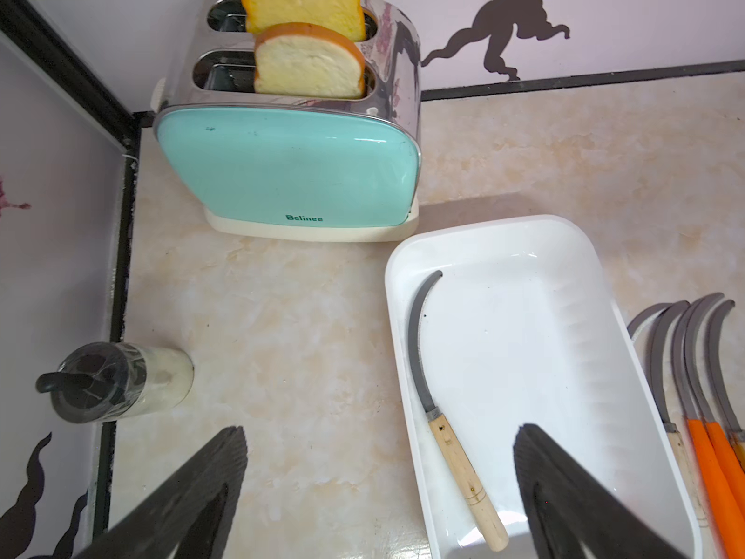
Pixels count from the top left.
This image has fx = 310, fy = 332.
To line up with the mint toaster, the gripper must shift left.
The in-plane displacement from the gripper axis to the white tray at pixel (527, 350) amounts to 18.8cm right and 17.5cm down.
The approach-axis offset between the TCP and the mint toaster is 22.6cm.
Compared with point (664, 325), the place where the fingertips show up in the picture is lower.
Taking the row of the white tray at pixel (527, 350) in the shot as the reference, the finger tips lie below it.
